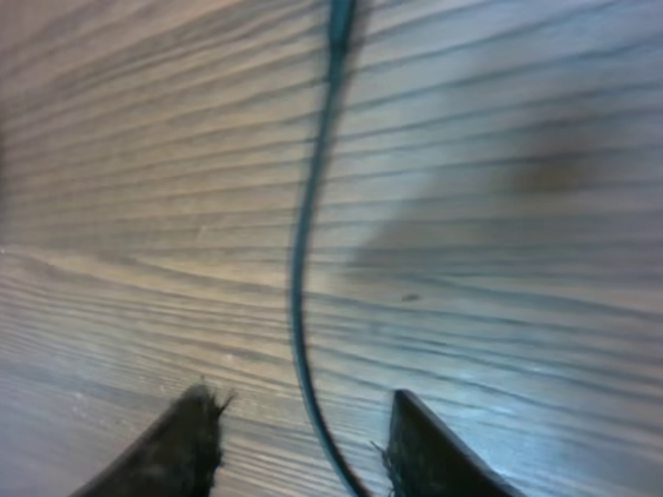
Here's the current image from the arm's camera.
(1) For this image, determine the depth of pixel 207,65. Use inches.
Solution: About 6.3 inches from the camera.
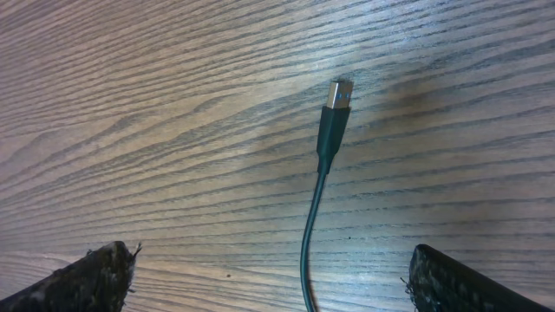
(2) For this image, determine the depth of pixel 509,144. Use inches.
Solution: About 5.0 inches from the camera.
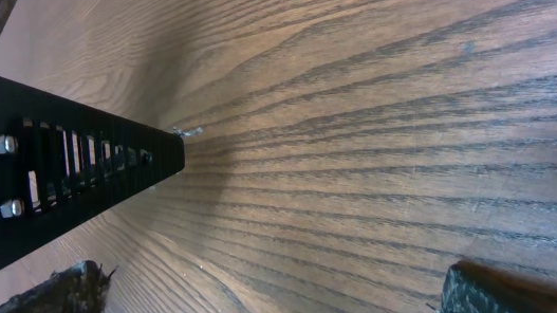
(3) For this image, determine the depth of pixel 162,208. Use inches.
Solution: About 9.0 inches from the camera.
